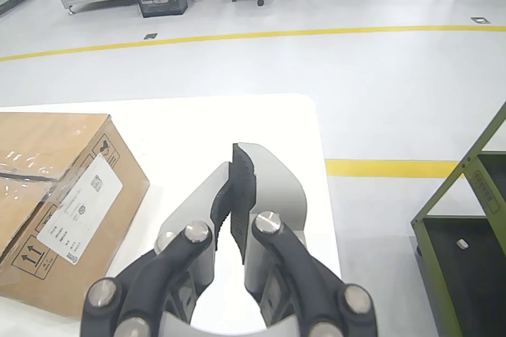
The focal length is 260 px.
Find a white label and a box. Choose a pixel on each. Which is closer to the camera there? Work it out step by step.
White label: at (74, 223), depth ≈ 32.0 cm
Box: at (19, 205), depth ≈ 27.6 cm
Comparison: 27.6 < 32.0
Closer: box
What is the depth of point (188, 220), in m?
0.09
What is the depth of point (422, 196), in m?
1.04
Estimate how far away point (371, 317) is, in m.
0.06
